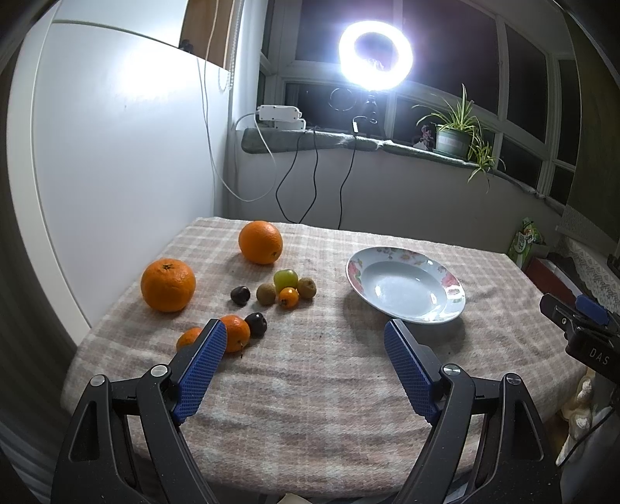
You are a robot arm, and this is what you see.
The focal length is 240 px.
Q1. To bring the potted plant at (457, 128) toward the large orange at (259, 239), should the gripper drag it leftward in the image?
A1. Yes.

Q2. Does hugging the left side of the frame give more or less clearance from the potted plant than hugging the right side?
A2. More.

Q3. Which would a tape measure from the camera show a bigger reading for, the large orange at (259, 239) or the potted plant?
A3. The potted plant.

Q4. If you spun the picture half a turn, which of the potted plant or the large orange at (259, 239) would sit lower in the frame?
A4. The potted plant.

Q5. Were the photo printed and hung upside down on a wall, which of the large orange at (259, 239) or the potted plant would be seen nearer the ceiling?
A5. The large orange.

